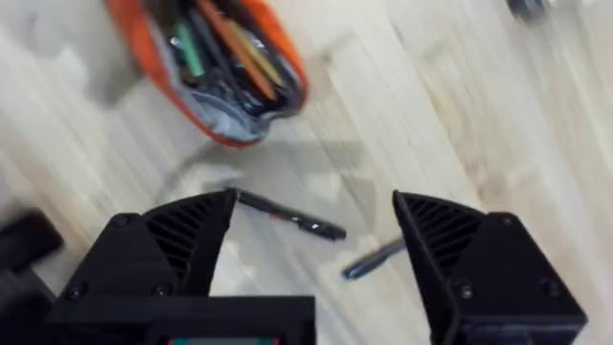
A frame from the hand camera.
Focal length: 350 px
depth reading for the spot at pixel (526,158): 44.0 centimetres
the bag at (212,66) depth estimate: 33.2 centimetres
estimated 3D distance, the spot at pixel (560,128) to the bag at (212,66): 42.9 centimetres
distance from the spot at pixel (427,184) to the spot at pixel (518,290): 29.7 centimetres
